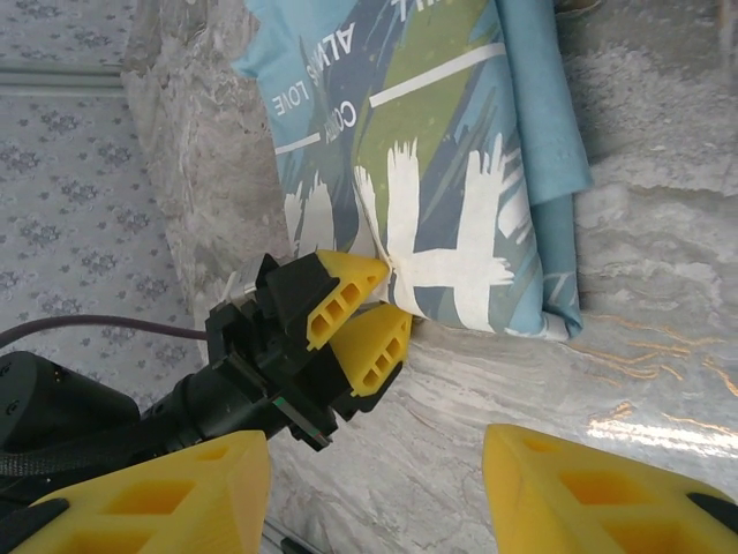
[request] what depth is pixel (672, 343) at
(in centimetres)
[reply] About 17.3 cm.
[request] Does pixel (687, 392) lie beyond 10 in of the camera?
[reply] no
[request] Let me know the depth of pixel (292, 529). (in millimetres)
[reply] About 568 mm.
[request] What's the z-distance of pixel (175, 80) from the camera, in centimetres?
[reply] 52.4 cm.
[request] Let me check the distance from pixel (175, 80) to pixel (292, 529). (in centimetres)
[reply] 56.8 cm or so.
